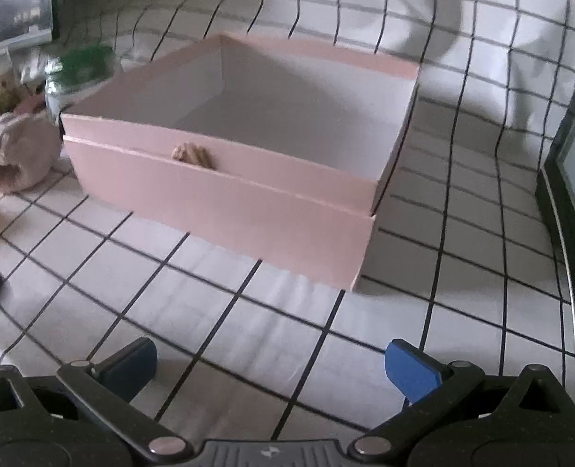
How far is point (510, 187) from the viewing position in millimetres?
268

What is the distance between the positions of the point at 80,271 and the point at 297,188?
0.129 m

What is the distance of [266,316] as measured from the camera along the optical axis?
157 millimetres

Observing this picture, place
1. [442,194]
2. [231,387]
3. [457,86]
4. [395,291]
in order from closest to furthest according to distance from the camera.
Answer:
[231,387] → [395,291] → [442,194] → [457,86]

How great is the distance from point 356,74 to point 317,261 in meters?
0.207

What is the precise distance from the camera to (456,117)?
0.328 m

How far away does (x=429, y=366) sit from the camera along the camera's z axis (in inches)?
3.62

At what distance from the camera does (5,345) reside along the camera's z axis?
12.8 cm

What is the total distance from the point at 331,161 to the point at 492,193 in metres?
0.142

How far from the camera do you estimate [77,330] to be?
142mm

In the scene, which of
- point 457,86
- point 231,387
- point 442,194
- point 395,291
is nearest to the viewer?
point 231,387

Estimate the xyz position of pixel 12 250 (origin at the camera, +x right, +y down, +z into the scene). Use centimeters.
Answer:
(-18.6, 0.8, 18.0)

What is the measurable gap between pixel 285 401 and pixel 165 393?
0.049m

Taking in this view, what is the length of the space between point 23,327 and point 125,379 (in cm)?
9.7

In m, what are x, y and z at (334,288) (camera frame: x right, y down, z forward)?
(0.024, 0.027, 0.172)

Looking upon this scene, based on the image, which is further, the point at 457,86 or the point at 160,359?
the point at 457,86

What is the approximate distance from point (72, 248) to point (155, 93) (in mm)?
154

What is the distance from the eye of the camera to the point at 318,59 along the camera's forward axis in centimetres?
29.2

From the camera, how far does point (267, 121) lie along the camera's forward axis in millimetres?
302

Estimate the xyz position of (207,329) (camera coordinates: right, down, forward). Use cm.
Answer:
(-3.6, 4.3, 15.0)

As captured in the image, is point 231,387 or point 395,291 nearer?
point 231,387

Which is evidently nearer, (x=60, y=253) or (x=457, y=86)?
(x=60, y=253)

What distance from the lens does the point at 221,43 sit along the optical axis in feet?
1.019
